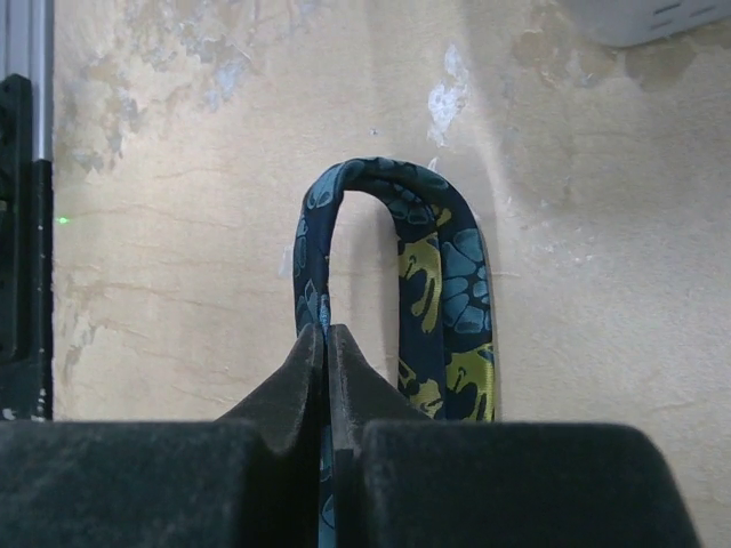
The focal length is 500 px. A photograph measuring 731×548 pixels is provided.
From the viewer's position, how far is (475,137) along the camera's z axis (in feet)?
0.634

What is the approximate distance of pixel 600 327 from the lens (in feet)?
0.546

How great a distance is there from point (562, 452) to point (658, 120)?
169mm

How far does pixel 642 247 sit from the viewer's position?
164 millimetres

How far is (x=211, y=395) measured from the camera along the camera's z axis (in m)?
0.231

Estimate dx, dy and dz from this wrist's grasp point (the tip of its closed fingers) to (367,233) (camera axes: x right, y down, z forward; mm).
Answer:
(12, -34, 58)

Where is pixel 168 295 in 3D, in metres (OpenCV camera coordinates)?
(-0.103, 0.011, 0.252)

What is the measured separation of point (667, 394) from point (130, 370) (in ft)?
0.791

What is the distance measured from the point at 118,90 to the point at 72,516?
0.323 metres

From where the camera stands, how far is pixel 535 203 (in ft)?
0.593

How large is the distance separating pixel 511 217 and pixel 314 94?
0.108m

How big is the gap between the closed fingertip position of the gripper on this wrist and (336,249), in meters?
0.070

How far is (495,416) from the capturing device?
0.176 meters

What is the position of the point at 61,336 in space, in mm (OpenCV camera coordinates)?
(-185, 38, 287)

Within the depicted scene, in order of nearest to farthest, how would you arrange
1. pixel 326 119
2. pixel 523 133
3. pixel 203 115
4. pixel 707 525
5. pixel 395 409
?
pixel 395 409, pixel 707 525, pixel 523 133, pixel 326 119, pixel 203 115

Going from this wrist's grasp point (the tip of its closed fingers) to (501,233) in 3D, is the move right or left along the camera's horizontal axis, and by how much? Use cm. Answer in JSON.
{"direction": "right", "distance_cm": 6.1}

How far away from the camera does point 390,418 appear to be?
0.261 ft

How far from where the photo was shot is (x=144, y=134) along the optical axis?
10.93 inches

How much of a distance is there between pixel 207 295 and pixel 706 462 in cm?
20.4

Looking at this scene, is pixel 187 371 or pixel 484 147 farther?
pixel 187 371

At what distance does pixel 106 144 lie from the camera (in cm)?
29.2

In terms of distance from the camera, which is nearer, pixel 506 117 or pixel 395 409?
pixel 395 409

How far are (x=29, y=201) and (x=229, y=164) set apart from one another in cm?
16.6

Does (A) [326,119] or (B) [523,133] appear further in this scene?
(A) [326,119]

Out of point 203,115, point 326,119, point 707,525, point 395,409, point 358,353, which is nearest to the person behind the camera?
point 395,409

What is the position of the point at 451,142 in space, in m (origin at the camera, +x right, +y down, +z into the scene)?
(0.033, -0.051, 0.197)

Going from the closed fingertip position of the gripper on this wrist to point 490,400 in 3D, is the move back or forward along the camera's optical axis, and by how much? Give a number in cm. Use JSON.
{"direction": "forward", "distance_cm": 2.3}
